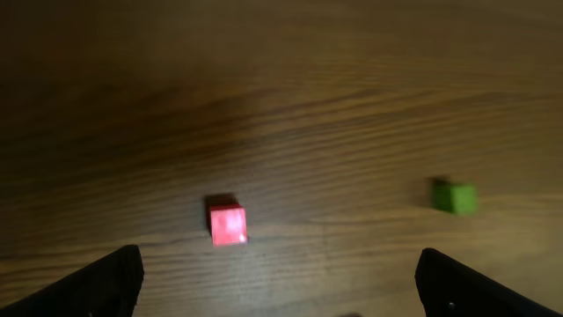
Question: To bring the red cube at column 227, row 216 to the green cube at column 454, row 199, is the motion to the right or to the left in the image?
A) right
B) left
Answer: A

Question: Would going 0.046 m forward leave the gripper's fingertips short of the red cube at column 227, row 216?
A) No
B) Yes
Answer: B

